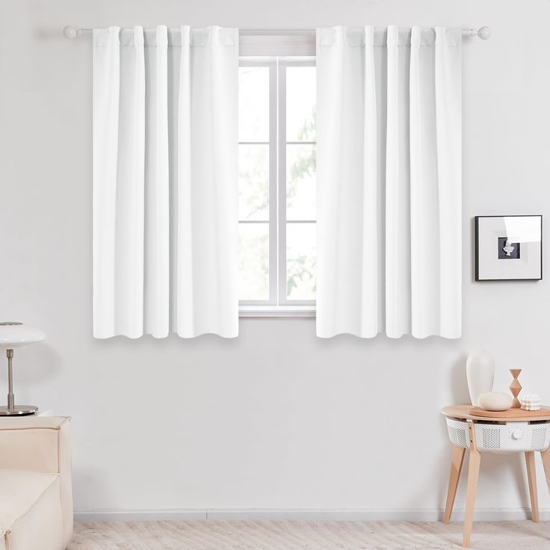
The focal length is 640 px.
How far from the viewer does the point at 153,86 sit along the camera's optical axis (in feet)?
9.57

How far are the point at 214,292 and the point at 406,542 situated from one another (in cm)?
137

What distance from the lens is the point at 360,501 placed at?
299 centimetres

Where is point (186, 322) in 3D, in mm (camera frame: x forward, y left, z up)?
(2887, 402, -216)

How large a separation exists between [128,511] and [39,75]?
2080mm

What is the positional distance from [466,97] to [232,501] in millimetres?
2191

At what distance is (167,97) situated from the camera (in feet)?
9.55

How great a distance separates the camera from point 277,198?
310cm

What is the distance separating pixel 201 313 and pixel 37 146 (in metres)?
1.10

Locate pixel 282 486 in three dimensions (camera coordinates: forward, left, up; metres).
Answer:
(2.99, -0.04, -1.00)

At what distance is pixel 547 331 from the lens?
301 cm

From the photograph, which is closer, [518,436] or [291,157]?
[518,436]

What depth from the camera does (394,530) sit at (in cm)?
286

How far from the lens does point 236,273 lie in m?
2.91

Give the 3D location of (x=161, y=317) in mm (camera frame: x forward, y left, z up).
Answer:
(2881, 517, -191)

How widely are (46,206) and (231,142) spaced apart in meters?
0.92

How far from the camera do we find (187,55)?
2879 millimetres

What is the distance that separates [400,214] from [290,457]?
4.11 ft

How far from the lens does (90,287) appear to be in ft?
9.81
